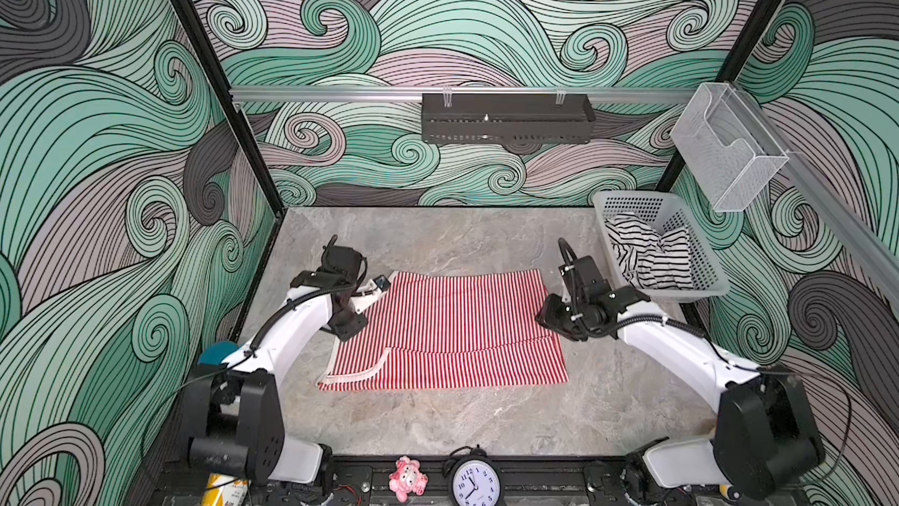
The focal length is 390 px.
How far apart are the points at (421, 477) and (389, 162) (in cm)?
80.3
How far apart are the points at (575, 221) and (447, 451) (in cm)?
74.8
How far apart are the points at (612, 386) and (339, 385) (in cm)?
60.7
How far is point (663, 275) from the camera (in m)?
1.048
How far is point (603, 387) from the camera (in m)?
0.877
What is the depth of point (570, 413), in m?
0.841
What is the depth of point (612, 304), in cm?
61.1
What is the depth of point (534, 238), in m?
1.160
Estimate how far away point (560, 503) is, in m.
0.730
